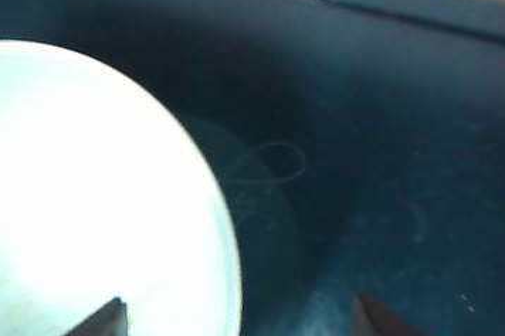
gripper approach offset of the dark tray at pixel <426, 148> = 71 mm
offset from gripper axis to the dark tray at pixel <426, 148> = 54 mm to the right and 9 mm up
